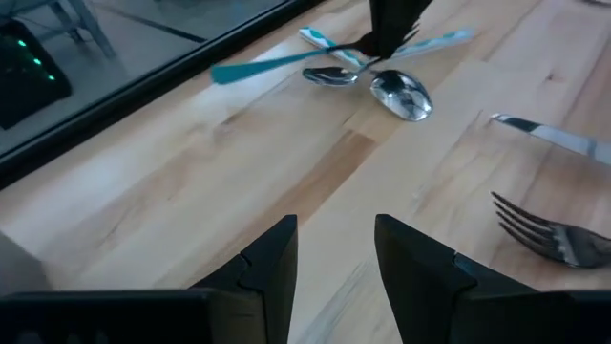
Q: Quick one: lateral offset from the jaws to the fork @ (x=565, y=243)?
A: Right by 0.126 meters.
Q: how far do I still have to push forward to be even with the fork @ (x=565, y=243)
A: About 0.044 meters.
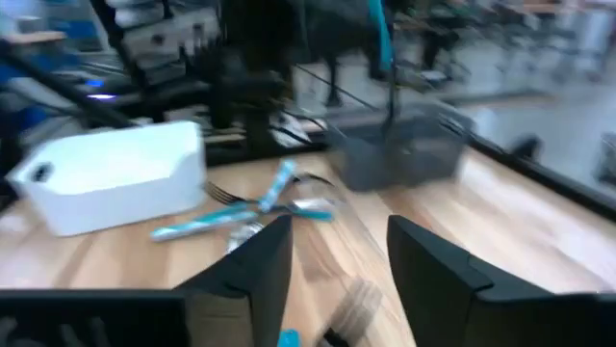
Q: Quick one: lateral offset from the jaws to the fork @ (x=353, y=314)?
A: Right by 0.023 meters.
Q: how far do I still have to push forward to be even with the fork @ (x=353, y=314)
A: About 0.109 meters.
